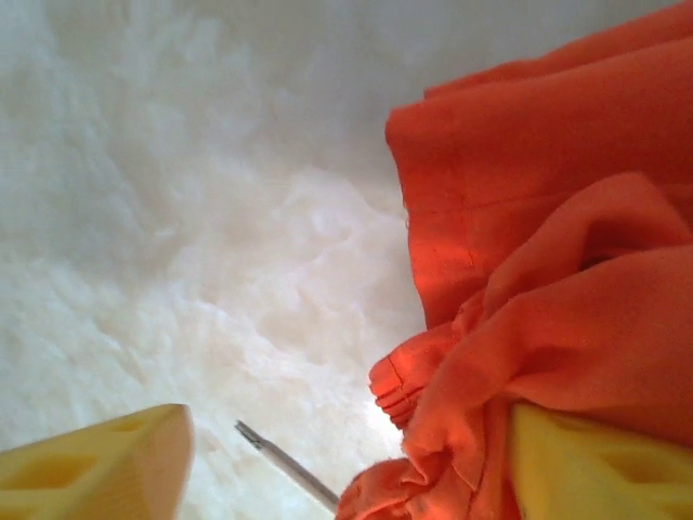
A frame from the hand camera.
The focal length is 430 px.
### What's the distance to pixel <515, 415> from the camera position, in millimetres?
88 millimetres

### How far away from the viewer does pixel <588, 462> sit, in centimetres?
6.6 centimetres

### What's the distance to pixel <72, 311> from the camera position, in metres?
0.256 metres

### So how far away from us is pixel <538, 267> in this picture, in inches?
3.2 inches

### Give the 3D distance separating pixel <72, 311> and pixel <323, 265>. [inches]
7.4 inches

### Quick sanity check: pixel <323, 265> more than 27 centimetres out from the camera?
no

